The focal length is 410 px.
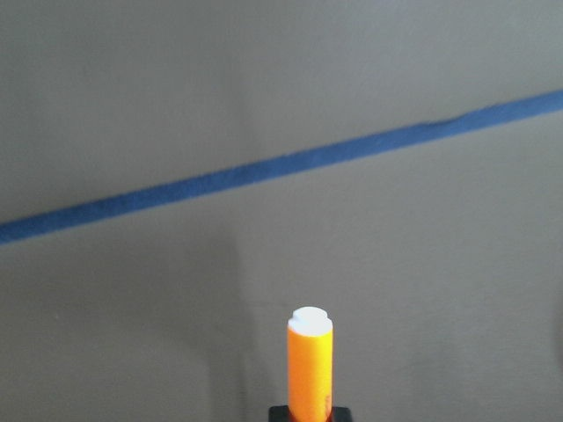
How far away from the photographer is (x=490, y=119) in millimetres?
209

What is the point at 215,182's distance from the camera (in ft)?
0.67

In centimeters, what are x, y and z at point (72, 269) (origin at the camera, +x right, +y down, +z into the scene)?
(-10.3, 2.8, 20.0)

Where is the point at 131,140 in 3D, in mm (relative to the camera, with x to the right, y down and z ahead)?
(-74, -36, 200)

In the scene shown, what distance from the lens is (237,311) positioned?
0.20 m

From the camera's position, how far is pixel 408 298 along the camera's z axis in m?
0.21

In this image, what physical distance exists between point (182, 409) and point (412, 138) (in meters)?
0.18

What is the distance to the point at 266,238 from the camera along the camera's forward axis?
0.20m

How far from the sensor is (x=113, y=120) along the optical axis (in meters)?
0.20

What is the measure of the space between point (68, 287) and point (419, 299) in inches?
6.91

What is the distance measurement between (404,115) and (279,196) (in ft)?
0.25

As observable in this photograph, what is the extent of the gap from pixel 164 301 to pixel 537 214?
0.644ft

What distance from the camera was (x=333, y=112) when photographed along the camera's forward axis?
0.20 metres

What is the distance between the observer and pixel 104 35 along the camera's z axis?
198 mm

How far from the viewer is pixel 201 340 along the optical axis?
20.4 cm

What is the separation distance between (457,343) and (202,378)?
0.432 feet

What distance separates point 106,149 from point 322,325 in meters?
0.13

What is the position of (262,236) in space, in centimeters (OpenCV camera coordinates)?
(-1.0, 1.2, 20.5)
